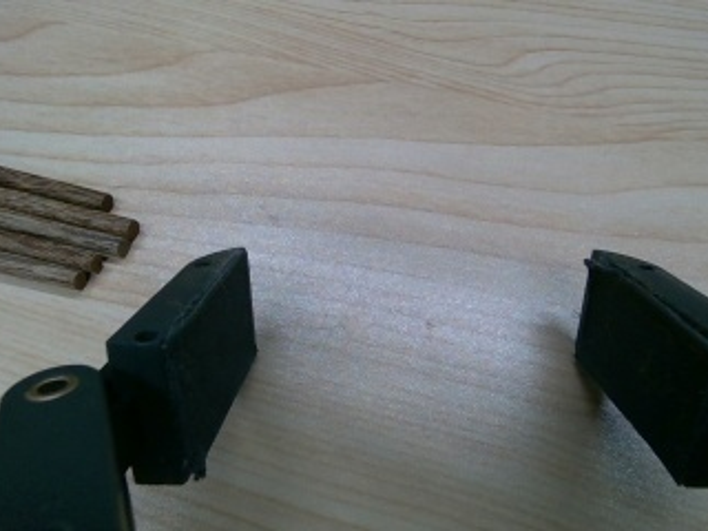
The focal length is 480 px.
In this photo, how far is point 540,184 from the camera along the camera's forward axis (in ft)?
0.40

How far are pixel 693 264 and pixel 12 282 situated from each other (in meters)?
0.16

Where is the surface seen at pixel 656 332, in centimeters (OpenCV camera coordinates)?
(4.4, 1.0, 6.7)

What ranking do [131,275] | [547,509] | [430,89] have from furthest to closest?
[430,89] > [131,275] > [547,509]

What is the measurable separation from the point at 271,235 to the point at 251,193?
0.01m

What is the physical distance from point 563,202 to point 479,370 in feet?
0.16

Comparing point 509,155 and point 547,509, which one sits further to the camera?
point 509,155

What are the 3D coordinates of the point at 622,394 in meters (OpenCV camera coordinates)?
(0.043, 0.021, 0.075)

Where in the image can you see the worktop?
[463,133]

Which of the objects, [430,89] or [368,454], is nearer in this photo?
[368,454]

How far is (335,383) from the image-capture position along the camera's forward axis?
0.325 ft

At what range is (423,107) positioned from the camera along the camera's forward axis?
13.5cm

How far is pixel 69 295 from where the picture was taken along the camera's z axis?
0.11 meters

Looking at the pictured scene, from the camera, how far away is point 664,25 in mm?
149

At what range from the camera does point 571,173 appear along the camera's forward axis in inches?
4.81

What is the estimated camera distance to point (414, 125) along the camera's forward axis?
0.13 meters

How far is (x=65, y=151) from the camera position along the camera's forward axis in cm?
13.2

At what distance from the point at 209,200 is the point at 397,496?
0.08 meters
